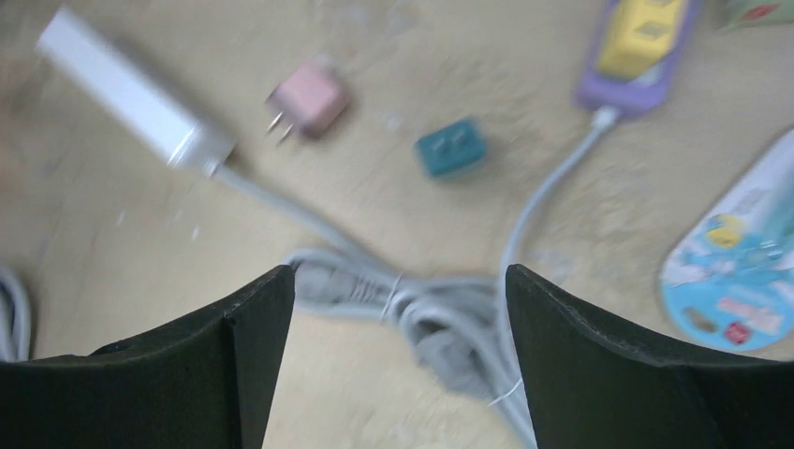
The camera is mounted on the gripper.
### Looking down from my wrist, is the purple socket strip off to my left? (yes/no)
No.

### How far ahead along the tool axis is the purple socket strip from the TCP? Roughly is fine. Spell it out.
Fifteen centimetres.

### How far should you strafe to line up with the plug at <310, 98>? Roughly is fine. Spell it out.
Seven centimetres to the left.

